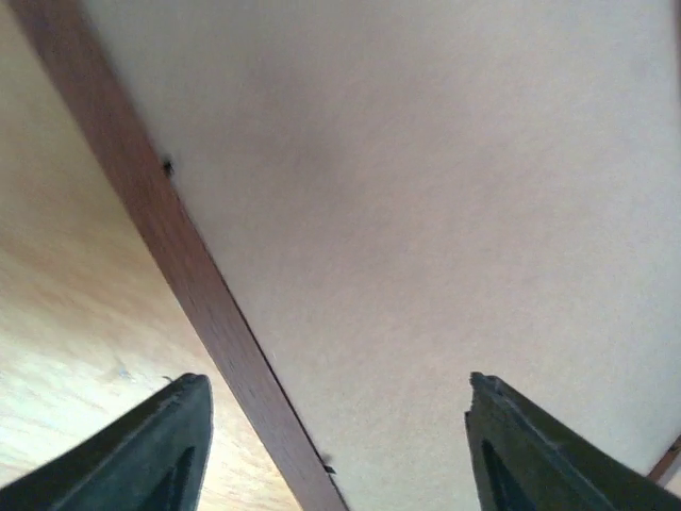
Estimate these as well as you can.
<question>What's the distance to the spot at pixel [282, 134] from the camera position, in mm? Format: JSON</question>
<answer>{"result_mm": 149}</answer>
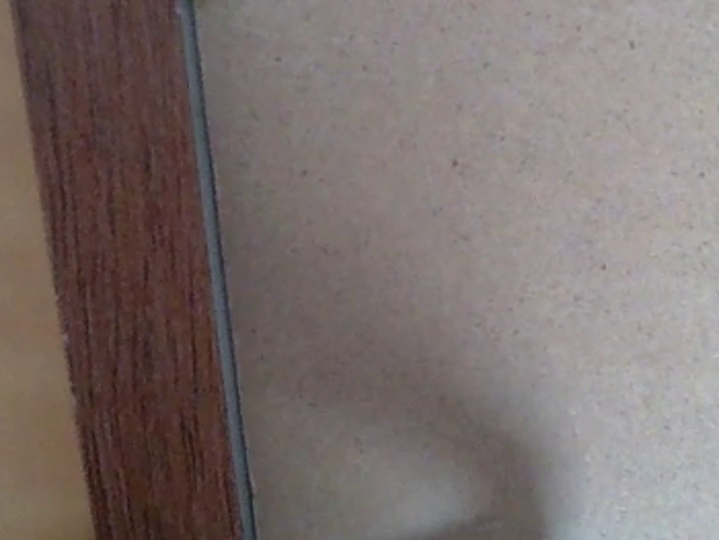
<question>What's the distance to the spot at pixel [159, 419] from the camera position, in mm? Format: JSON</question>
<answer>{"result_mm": 91}</answer>
